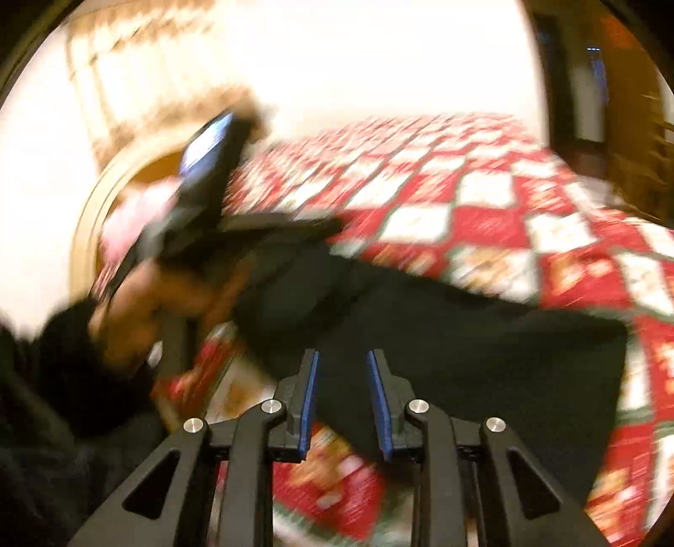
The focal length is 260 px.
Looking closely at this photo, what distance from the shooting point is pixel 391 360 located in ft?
0.579

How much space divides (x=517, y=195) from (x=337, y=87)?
87.98 inches

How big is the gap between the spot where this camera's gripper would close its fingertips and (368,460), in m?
0.076

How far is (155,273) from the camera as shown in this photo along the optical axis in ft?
0.456

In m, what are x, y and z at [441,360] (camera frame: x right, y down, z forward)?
(0.069, 0.048, 0.162)

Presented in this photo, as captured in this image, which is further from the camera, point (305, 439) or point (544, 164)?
point (544, 164)

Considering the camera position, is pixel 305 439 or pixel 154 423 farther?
pixel 154 423

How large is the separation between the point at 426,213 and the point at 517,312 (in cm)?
20.7

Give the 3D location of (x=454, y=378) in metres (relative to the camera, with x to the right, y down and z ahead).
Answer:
(0.074, 0.057, 0.148)

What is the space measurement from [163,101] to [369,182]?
6.093ft

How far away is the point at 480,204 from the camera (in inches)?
12.22

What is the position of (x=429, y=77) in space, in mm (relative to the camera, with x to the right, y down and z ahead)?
(740, -1754, 1504)

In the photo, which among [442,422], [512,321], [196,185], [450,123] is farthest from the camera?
[450,123]

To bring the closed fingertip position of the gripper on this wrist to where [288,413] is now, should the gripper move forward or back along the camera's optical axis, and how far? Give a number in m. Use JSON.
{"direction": "back", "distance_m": 0.056}

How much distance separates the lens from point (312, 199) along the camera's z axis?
50.7 cm

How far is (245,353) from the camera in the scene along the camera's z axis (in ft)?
0.793

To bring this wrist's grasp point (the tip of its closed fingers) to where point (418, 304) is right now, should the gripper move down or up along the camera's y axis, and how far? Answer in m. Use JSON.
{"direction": "up", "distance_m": 0.024}

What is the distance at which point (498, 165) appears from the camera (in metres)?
0.401

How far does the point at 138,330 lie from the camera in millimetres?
159

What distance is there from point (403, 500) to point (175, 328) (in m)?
0.203

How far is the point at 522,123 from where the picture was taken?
1.443 m

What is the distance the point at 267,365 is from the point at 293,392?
0.149 m

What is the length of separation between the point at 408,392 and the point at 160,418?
0.289 metres

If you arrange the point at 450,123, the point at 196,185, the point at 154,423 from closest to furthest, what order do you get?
the point at 196,185 → the point at 154,423 → the point at 450,123

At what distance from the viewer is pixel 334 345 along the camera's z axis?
207 millimetres

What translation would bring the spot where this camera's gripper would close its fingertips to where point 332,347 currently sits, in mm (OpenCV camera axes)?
(-7, 10, 78)

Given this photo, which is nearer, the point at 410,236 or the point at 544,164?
the point at 410,236
